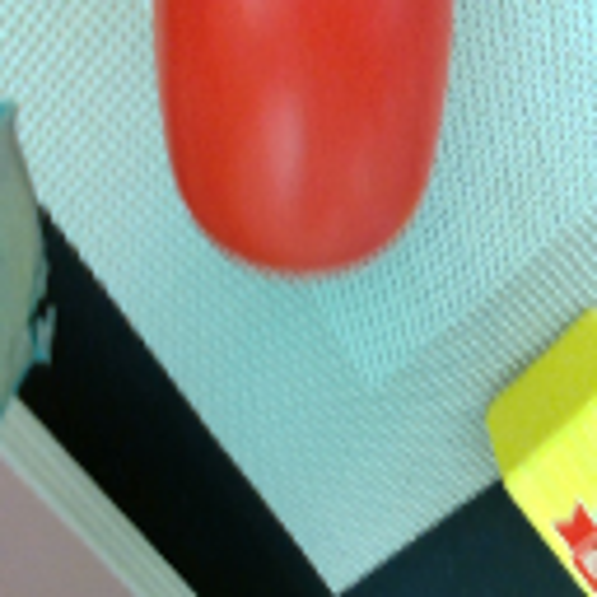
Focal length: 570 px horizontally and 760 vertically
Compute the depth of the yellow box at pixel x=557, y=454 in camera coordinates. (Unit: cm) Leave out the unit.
13.3

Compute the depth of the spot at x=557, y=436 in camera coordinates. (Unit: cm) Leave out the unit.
13.2

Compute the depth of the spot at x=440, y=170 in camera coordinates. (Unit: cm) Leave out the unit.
12.8

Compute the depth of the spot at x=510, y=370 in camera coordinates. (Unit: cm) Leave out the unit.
14.6

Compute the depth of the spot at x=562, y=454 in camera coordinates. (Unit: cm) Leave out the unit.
13.3

